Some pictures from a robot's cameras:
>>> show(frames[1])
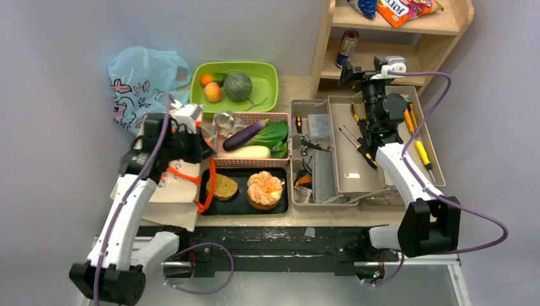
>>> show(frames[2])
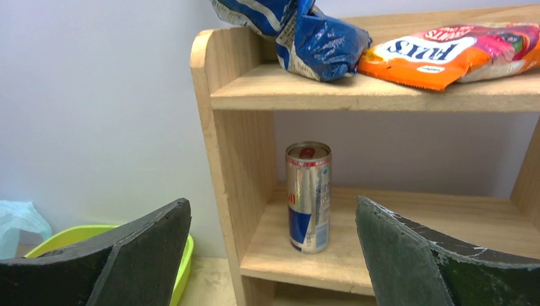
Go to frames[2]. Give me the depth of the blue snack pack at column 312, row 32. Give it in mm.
The blue snack pack at column 312, row 32 sits about 243 mm away.

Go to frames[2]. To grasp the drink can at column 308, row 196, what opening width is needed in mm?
Somewhere near 48 mm.

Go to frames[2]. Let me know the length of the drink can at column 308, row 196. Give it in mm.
Maybe 138 mm.

